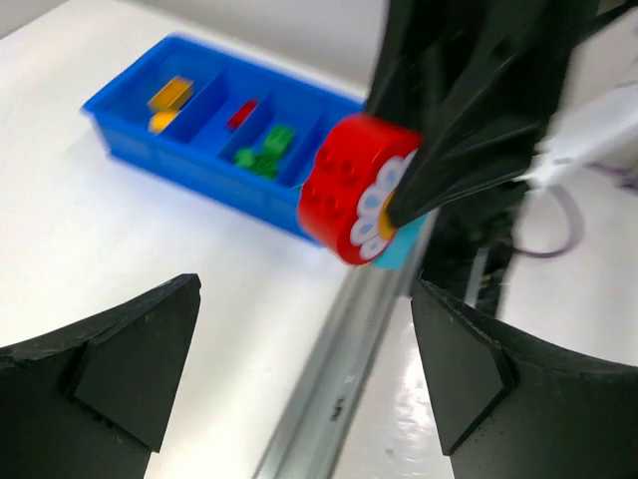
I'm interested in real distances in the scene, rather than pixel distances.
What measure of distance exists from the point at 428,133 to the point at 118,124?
1.405 feet

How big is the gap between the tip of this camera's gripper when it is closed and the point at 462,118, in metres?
0.095

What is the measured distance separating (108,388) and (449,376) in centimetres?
8.5

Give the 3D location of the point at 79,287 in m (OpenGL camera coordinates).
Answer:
(-0.274, -0.051, -0.443)

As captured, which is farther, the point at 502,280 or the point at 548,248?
the point at 548,248

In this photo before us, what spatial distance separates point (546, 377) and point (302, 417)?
38.3 centimetres

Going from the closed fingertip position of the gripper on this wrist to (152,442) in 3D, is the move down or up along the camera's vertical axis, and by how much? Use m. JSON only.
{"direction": "down", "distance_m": 0.040}

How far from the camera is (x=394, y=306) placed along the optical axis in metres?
0.475

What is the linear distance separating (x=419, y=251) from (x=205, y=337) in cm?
29.0

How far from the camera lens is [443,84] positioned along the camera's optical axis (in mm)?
180

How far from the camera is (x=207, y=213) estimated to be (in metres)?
0.516

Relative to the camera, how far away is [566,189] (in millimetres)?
615

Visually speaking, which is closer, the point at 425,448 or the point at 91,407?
the point at 91,407

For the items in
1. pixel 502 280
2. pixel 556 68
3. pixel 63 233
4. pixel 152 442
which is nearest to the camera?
pixel 152 442

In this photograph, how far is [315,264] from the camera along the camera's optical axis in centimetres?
49.5

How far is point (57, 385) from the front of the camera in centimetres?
7.0

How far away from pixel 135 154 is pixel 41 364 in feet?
1.654

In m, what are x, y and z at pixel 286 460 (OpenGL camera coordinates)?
(-0.032, -0.214, -0.382)

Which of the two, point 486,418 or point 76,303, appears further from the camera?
point 76,303

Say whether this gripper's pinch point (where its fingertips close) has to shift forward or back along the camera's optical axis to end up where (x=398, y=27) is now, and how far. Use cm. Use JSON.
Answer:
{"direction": "forward", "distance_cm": 3.0}

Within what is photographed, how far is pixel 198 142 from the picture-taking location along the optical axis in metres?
0.570

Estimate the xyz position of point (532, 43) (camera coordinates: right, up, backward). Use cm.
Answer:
(8.4, 7.8, -15.2)

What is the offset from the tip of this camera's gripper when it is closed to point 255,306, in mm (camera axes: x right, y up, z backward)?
(-68, -57, -307)

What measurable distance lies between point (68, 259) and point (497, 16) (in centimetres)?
49.1

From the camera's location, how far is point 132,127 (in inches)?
18.40

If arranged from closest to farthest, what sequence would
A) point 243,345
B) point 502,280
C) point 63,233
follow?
point 243,345 < point 63,233 < point 502,280

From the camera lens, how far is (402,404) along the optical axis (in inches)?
16.33
